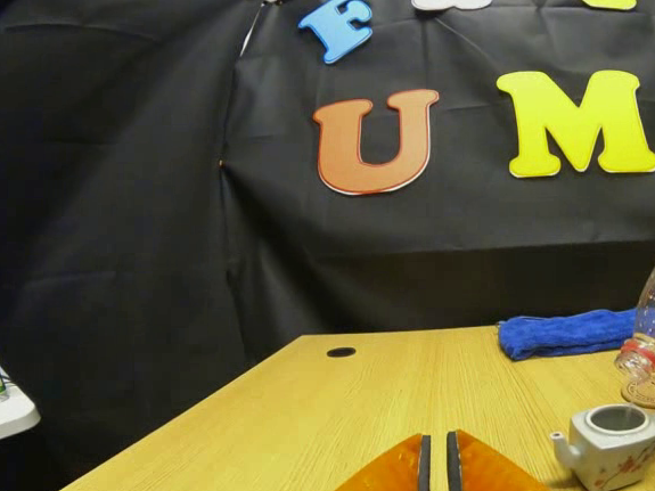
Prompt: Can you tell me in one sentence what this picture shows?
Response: A gripper's orange fingers reach over a light wooden table holding a small white teapot, a clear bottle and a blue cloth, with colourful letters on a black backdrop behind.

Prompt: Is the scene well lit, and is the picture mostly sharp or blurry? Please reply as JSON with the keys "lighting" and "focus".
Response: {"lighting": "well lit", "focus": "mostly sharp"}

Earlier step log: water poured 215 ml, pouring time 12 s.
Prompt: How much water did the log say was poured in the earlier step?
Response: The log said 215 ml of water was poured.

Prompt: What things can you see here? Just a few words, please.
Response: Table, teapot, bottle, blue cloth, letters, black backdrop, gripper fingers

Prompt: What's the depth of the surface at (x=160, y=463) in this frame?
Response: 28.0 centimeters

